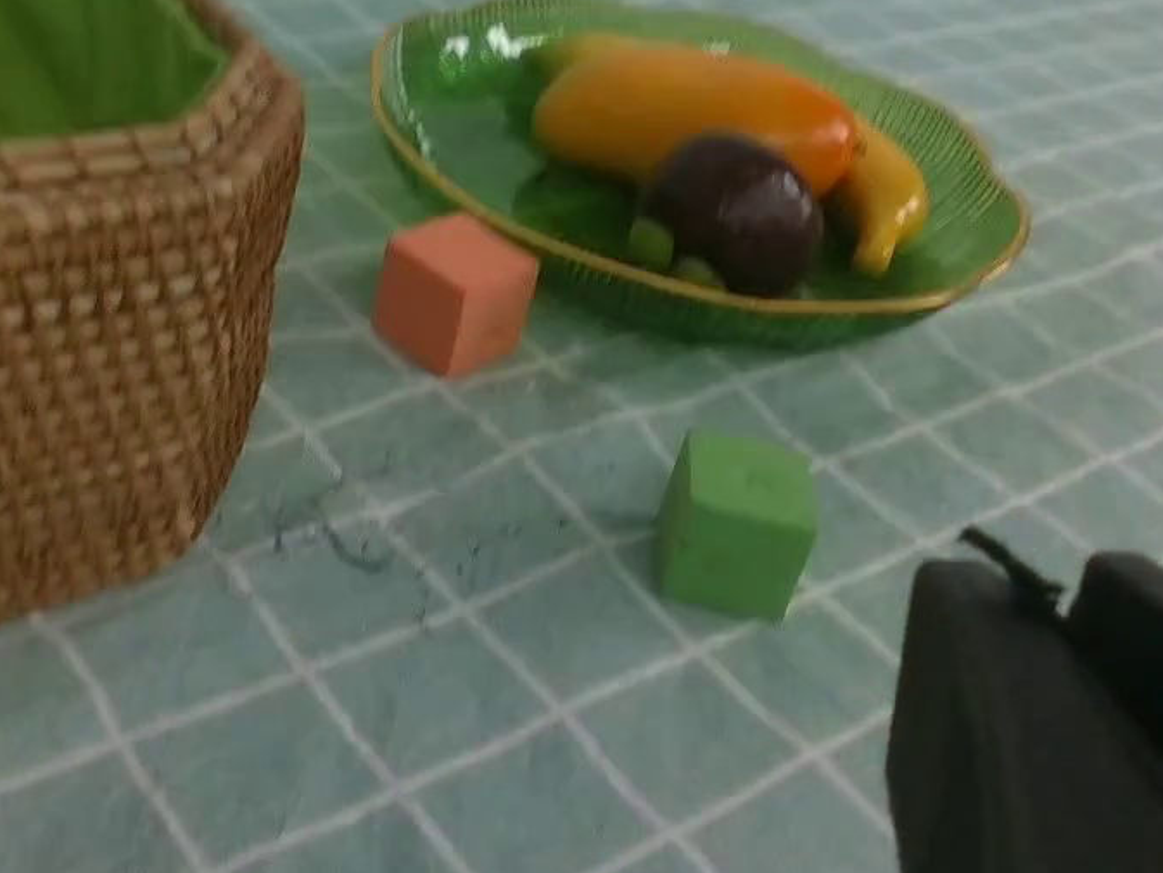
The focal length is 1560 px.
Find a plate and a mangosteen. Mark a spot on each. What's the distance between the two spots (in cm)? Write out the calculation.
Plate: at (451, 82), depth ≈ 61.6 cm
Mangosteen: at (728, 229), depth ≈ 50.8 cm
Offset in the image plane ≈ 10.8 cm
Depth offset = 61.6 − 50.8 = 10.8 cm
Distance = √(offset in the image plane² + depth offset²) = √(10.8² + 10.8²) = 15.3 cm
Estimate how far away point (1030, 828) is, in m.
0.084
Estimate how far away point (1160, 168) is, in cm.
70.9
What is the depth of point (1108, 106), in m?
0.761
